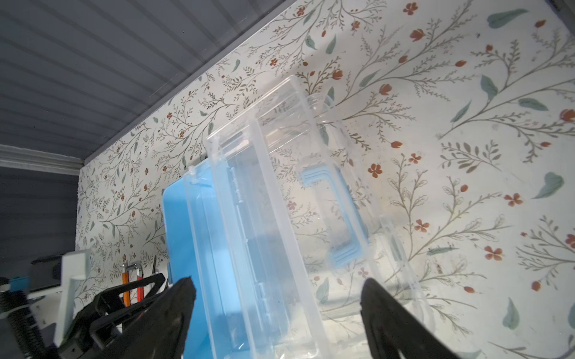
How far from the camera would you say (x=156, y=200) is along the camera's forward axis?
1.581 feet

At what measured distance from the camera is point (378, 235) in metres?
0.254

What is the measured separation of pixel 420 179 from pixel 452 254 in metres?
0.081

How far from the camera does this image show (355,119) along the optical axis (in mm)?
288

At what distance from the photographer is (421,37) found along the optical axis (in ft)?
0.860

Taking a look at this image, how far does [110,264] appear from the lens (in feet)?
1.761

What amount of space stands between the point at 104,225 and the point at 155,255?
25.7 cm

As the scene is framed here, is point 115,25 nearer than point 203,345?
No

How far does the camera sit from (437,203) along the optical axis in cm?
23.1

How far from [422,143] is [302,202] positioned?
6.71 inches

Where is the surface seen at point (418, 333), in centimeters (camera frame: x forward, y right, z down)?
(6.3, 4.4, 4.6)

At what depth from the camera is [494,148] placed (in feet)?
0.702

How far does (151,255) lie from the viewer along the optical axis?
0.462 m

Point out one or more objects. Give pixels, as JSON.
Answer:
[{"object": "blue handle", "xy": [351, 210]}]

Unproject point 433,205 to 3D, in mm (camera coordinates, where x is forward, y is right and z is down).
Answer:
(232, 181, 33)

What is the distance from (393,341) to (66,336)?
1.072ft

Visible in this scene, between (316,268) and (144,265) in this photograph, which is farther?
(144,265)

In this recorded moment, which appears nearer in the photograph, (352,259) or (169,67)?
(352,259)
